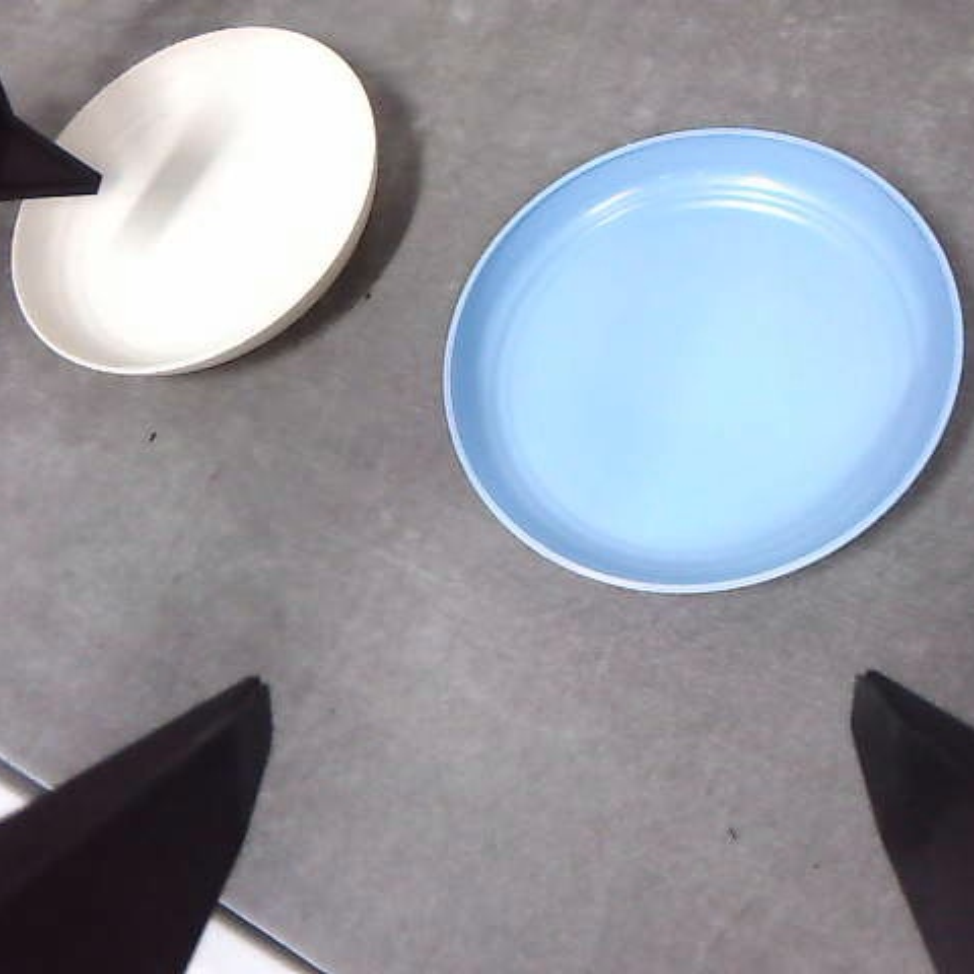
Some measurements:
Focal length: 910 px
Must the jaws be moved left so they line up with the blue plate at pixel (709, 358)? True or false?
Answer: false
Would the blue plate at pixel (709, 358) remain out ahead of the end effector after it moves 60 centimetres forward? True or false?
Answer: false
